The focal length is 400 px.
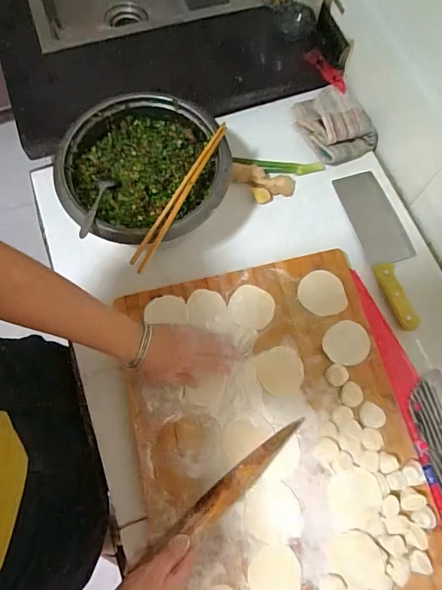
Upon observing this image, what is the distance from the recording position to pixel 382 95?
0.732 meters

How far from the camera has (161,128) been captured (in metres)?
0.650

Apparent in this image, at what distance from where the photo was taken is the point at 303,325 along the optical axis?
0.599 meters

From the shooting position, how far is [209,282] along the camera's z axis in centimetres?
62.2

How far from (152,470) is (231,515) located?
0.120 metres

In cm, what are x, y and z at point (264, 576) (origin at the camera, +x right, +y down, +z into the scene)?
(5.4, 35.2, 49.9)

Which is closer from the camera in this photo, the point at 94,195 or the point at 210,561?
the point at 210,561

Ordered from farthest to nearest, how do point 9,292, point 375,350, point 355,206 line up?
point 355,206 → point 375,350 → point 9,292

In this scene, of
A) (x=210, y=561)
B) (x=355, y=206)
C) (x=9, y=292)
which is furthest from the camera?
(x=355, y=206)

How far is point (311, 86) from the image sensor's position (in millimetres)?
770

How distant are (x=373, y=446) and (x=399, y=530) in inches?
3.96

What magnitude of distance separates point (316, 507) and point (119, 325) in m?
0.352

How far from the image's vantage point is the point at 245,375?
577 millimetres

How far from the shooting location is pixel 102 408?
23.77 inches

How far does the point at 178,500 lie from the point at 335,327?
0.326 meters

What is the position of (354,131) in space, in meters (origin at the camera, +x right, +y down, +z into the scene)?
(0.227, -0.279, 0.679)

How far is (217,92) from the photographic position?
0.889 m

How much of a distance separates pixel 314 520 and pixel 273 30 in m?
0.867

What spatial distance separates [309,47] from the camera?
0.786 meters

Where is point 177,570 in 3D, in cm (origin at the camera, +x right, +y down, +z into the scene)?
(-4.6, 29.2, 42.3)

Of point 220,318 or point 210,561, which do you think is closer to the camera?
point 210,561

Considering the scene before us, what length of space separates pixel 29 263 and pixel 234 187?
39.7 cm

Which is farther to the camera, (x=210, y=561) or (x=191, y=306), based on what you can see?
(x=191, y=306)
